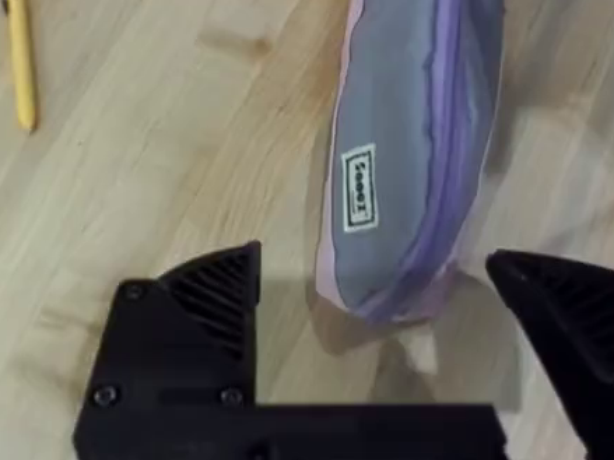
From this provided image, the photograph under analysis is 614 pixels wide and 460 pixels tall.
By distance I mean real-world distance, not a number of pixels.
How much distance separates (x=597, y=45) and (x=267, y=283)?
258 mm

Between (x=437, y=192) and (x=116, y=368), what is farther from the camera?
(x=437, y=192)

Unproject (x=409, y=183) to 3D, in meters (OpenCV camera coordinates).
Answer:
(0.042, -0.019, 0.216)

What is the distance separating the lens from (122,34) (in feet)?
1.05

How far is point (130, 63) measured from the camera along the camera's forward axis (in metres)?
0.32

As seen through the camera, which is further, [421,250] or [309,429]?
[421,250]

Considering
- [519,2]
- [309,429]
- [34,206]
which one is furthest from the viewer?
[519,2]

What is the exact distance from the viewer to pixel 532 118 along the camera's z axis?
0.33m

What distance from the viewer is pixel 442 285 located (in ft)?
0.90

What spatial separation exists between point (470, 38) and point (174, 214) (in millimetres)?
179

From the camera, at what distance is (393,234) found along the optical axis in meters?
0.22

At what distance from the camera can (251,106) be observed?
1.028 feet

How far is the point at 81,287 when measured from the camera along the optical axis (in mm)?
279

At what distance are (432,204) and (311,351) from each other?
11.3cm

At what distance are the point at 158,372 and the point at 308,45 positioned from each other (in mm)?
254

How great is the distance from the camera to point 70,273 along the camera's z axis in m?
0.28

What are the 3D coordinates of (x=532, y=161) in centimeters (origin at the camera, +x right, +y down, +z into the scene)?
(13.4, -4.1, 31.8)
